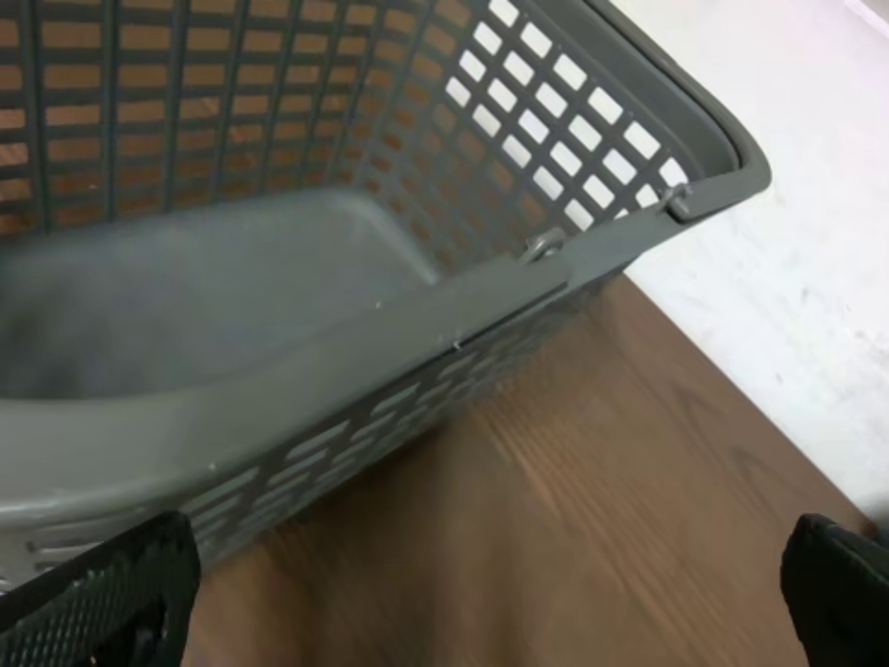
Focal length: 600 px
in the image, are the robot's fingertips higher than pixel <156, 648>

yes

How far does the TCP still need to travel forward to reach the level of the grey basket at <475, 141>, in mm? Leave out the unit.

411

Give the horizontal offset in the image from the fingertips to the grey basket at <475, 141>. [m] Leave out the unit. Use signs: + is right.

-0.015

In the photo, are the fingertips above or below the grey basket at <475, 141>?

below

